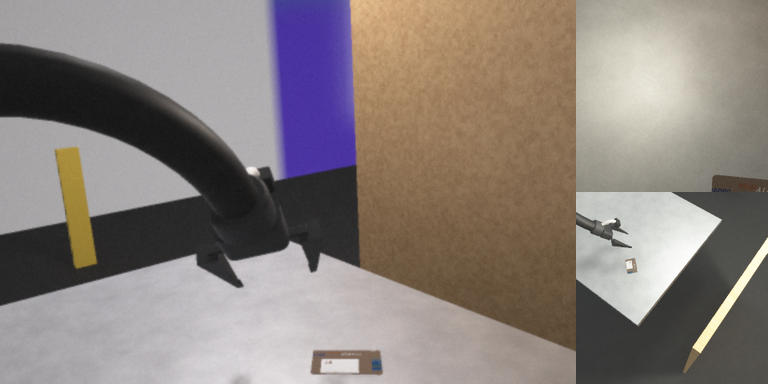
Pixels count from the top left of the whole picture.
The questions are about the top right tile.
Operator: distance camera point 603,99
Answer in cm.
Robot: 23.2 cm
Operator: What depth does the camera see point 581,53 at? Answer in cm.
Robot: 24.6 cm
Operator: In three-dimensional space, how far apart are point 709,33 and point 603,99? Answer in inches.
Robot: 4.9 in
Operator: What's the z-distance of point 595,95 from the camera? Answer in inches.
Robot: 9.2 in
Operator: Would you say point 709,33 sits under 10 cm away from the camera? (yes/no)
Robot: No
